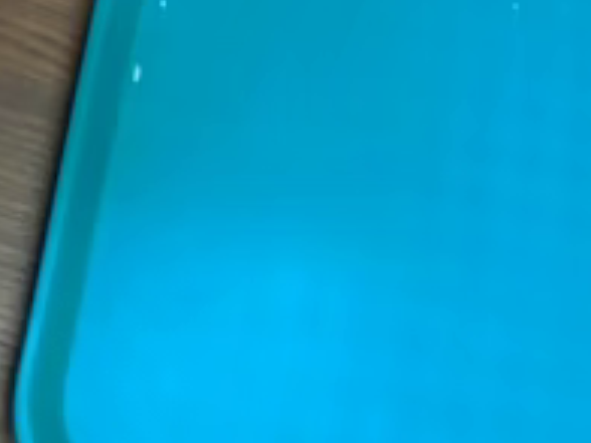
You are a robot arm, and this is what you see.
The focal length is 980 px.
(1) Of the point at x=477, y=28 and the point at x=236, y=411, which one is farther from the camera?
Solution: My answer is the point at x=477, y=28.
(2) What distance separates the point at x=76, y=278 from the camera (m)?
Solution: It's about 0.277 m away.
(3) the teal tray at x=574, y=146 further than 0.7 m from cam
Yes or no?
Solution: No
(4) From the camera, how far is the point at x=284, y=384 (m)?
Solution: It's roughly 0.294 m from the lens.
(5) Would you say the point at x=122, y=149 lies more than 0.5 m from where the camera is? Yes or no?
Solution: No
(6) Looking at this photo, what's the depth of the point at x=357, y=194 (m)?
Solution: The point at x=357, y=194 sits about 0.316 m away.
